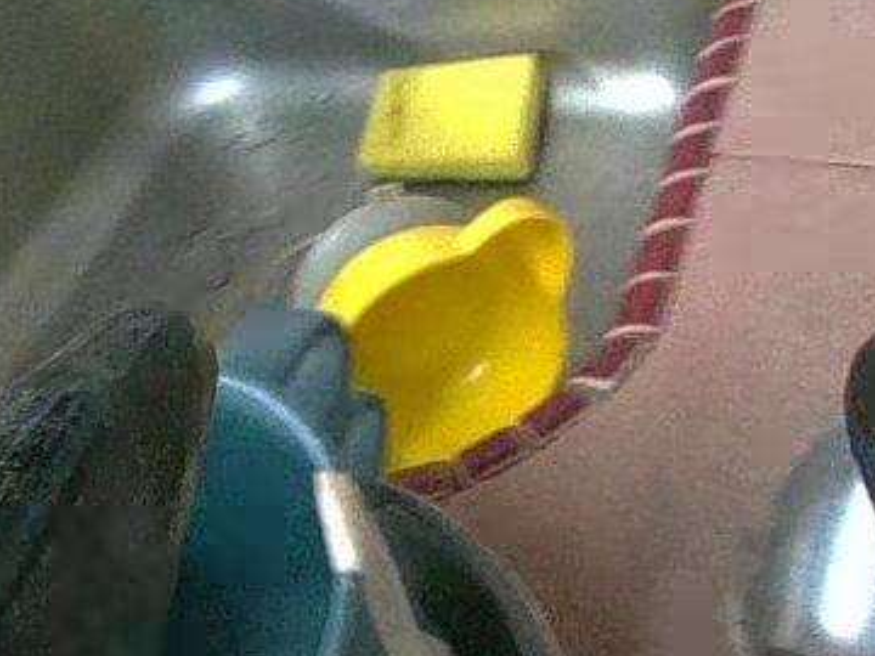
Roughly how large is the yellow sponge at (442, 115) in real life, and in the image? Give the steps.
Actual size: about 9.5 cm
Edge pixels: (371, 114), (539, 118)
Size in pixels = sqrt((539 - 371)^2 + (118 - 114)^2) = 168 px
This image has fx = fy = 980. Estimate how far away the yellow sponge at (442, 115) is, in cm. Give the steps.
Depth = focal length * actual size / size in pixels = 980 * 9.5 / 168 = 55.4 cm
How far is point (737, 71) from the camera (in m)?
0.303
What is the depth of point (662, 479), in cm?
22.7
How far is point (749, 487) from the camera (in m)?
0.221
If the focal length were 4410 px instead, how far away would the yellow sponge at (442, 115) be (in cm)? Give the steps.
Depth = focal length * actual size / size in pixels = 4410 * 9.5 / 168 = 249.4 cm
